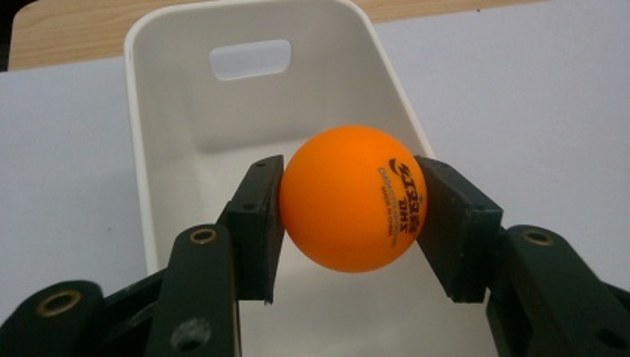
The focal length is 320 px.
Would you say the orange table tennis ball is wider than 2 cm? Answer yes or no. -> yes
